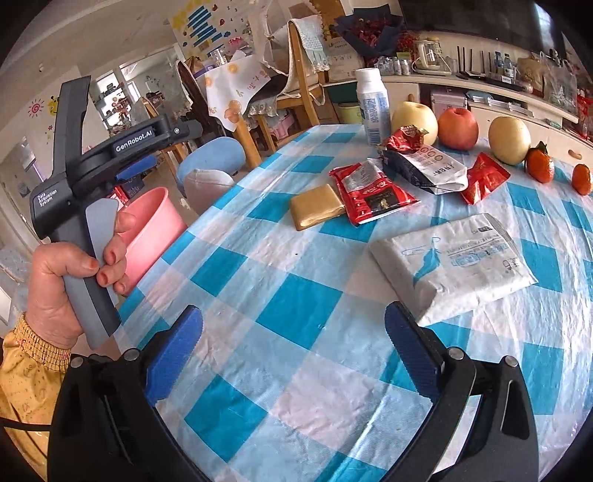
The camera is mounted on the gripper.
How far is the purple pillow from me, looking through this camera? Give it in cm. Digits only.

not found

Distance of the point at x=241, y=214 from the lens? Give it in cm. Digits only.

31.3

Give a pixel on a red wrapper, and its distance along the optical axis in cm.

x=374, y=193, 23.6 centimeters

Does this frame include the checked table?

yes

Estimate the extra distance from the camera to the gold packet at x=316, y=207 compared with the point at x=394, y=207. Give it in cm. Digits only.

3.7

